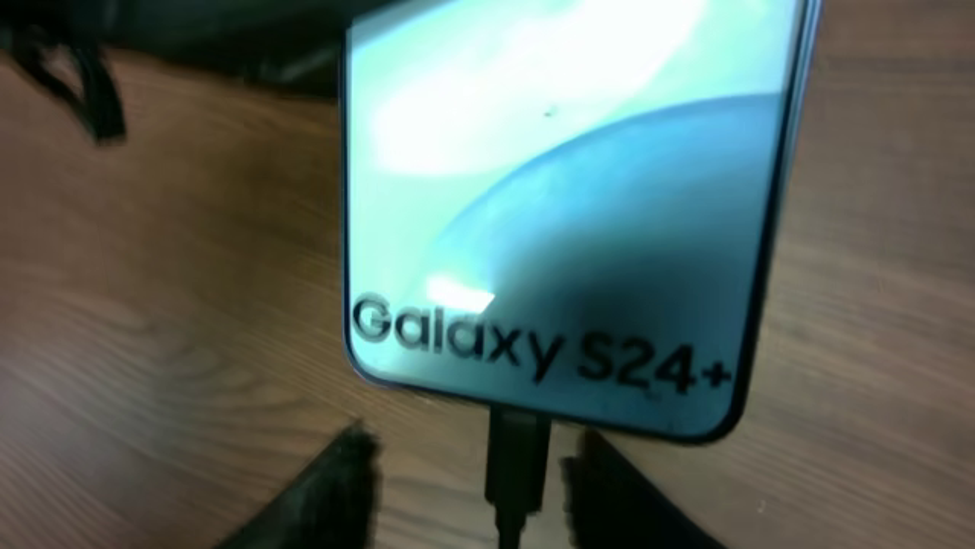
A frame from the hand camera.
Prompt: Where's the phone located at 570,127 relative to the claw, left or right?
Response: right

